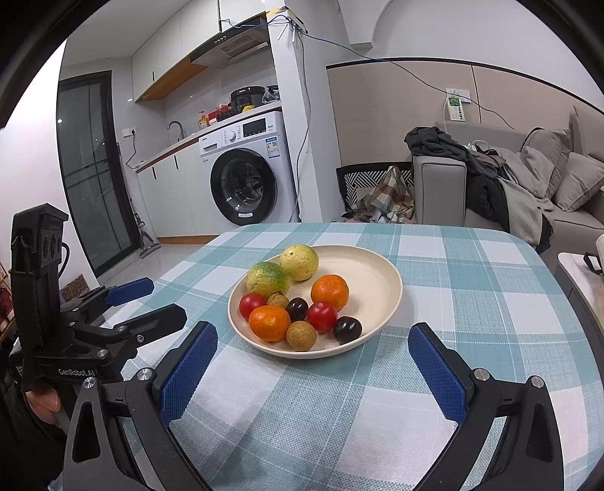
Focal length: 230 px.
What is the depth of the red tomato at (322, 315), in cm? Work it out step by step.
Physical size ≈ 2.9 cm
Endpoints: (313, 304), (333, 327)
Size in the image = √((333 − 313)² + (327 − 304)²) = 30 px
Depth = focal length × physical size / size in the image = 230 × 2.9 / 30 = 22.2 cm
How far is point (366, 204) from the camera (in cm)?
148.9
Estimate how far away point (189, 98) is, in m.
1.634
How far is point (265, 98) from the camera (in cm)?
104.9
